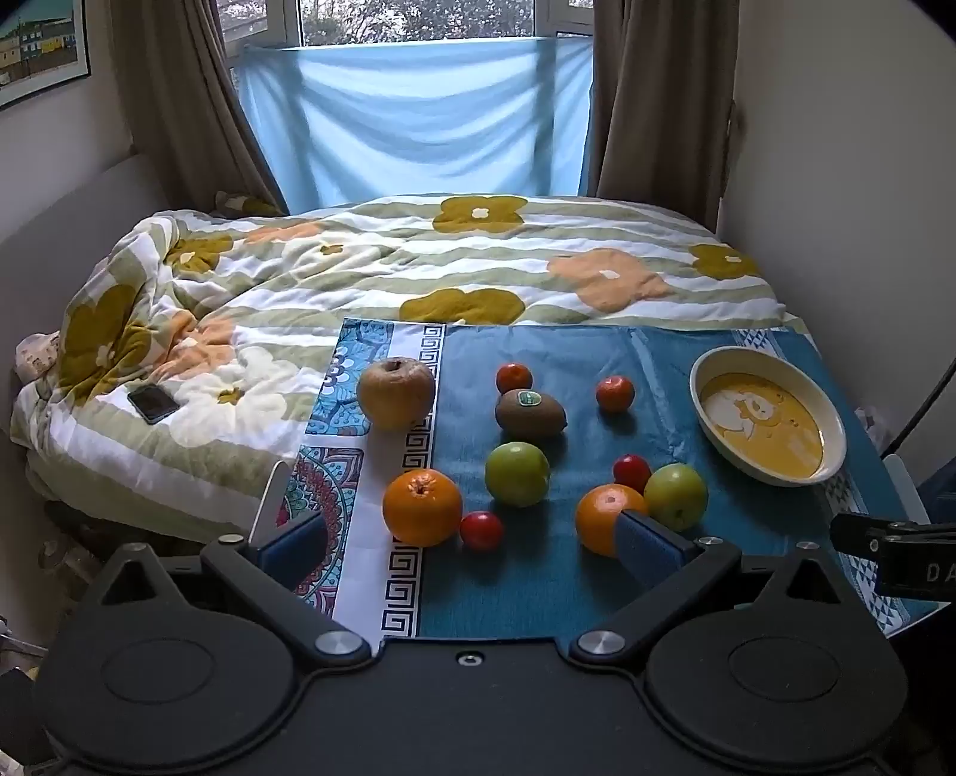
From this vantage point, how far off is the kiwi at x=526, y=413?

40cm.

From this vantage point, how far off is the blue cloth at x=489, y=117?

138cm.

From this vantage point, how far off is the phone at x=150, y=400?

74cm.

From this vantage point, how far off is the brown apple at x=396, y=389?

39cm.

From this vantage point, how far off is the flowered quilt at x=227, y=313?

95cm.

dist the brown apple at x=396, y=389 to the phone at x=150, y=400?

Just about 69cm.

